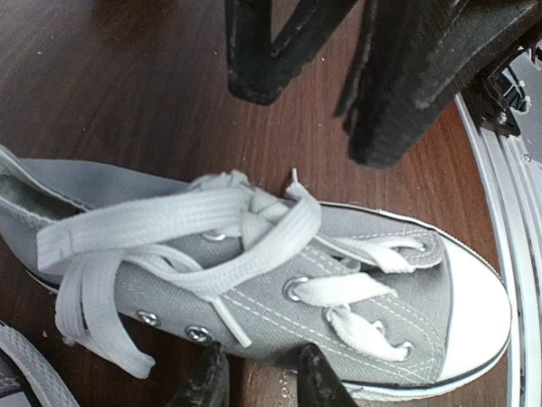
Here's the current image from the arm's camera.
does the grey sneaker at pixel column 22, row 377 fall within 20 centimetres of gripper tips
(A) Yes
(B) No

A

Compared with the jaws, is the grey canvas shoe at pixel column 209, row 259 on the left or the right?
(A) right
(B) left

B

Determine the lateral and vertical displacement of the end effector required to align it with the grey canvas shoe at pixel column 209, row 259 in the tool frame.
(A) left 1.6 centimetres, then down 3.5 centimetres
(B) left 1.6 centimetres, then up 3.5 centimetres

B

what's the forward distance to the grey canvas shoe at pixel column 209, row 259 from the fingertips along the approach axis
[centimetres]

0.8 centimetres

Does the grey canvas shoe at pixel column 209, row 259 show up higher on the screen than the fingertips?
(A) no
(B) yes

B

